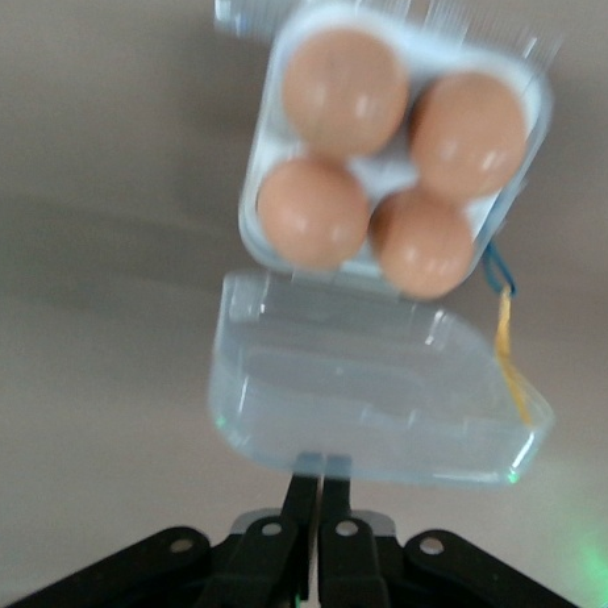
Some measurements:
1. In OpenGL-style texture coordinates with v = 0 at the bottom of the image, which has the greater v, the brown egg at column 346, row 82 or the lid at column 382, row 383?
The brown egg.
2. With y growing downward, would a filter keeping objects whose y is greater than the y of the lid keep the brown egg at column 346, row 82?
No.
